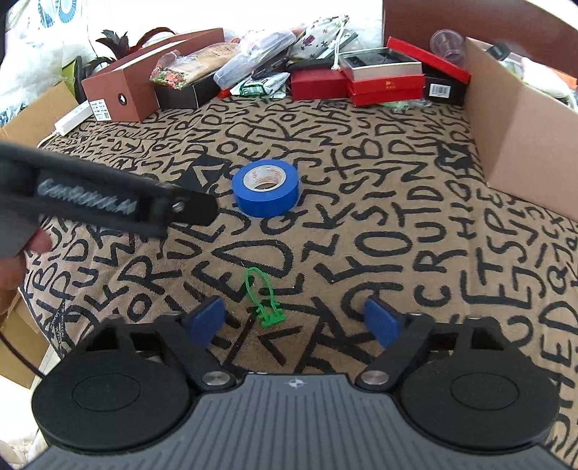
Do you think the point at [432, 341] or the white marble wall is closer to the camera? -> I can't see the white marble wall here.
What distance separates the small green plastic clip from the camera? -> About 16.7cm
